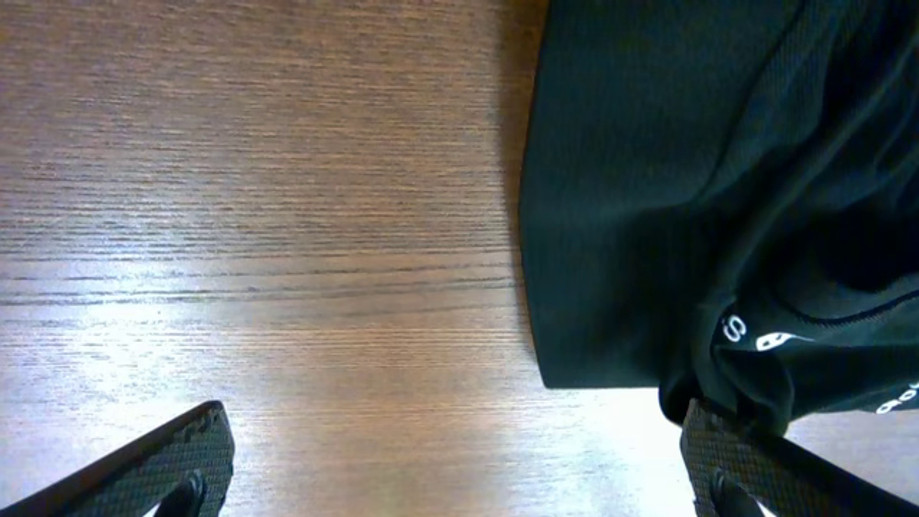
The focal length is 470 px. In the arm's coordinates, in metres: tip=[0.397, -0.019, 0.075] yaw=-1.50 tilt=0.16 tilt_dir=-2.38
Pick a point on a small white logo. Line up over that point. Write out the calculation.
Small white logo: at (773, 339)
Spot straight below the gripper: (435, 223)
Gap right in the image ≈ 0.111 m
Gap up in the image ≈ -0.026 m
Image right, in the arm's axes = (cos(yaw), sin(yaw)) = (cos(-1.50), sin(-1.50)) = (0.071, -0.997)
Image up, in the arm's axes = (-sin(yaw), cos(yaw)) = (0.997, 0.071)
Move = gap right × image right + gap up × image up = 0.111 × (0.071, -0.997) + (-0.026) × (0.997, 0.071) = (-0.018, -0.113) m
Goal = tip + move = (0.397, -0.019) + (-0.018, -0.113) = (0.379, -0.132) m
Distance to move = √((-0.018)² + (-0.113)²) = 0.114 m
Already lined up (within 0.02 m)? 0.114 ≥ 0.02, so no
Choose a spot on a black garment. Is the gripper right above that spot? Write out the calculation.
Black garment: at (720, 187)
Spot straight below the gripper: (435, 223)
Gap right in the image ≈ 0.087 m
Gap up in the image ≈ 0.022 m
Image right, in the arm's axes = (cos(yaw), sin(yaw)) = (cos(-1.50), sin(-1.50)) = (0.071, -0.997)
Image up, in the arm's axes = (-sin(yaw), cos(yaw)) = (0.997, 0.071)
Move = gap right × image right + gap up × image up = 0.087 × (0.071, -0.997) + 0.022 × (0.997, 0.071) = (0.028, -0.085) m
Goal = tip + move = (0.397, -0.019) + (0.028, -0.085) = (0.425, -0.104) m
Distance to move = √(0.028² + (-0.085)²) = 0.089 m
Lined up (within 0.02 m)? 0.089 ≥ 0.02, so no
